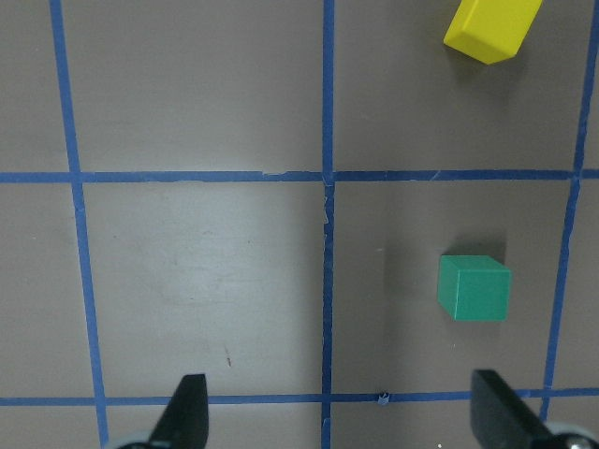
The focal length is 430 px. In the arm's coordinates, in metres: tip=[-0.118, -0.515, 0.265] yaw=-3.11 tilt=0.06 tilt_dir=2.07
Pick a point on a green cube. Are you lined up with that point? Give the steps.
Green cube: pixel (473, 290)
Spot straight below the gripper: (308, 237)
Offset right in the image ≈ 0.147 m
Offset up in the image ≈ -0.043 m
Image right, in the arm's axes = (cos(yaw), sin(yaw)) = (cos(-3.11), sin(-3.11)) = (-1.000, -0.032)
Image up, in the arm's axes = (-sin(yaw), cos(yaw)) = (0.032, -1.000)
Move = offset right × image right + offset up × image up = 0.147 × (-1.000, -0.032) + (-0.043) × (0.032, -1.000) = (-0.148, 0.038) m
Target = tip + move = (-0.118, -0.515) + (-0.148, 0.038) = (-0.266, -0.477) m
Length of the move = √((-0.148)² + 0.038²) = 0.153 m
Lined up (within 0.02 m)? 0.153 ≥ 0.02, so no
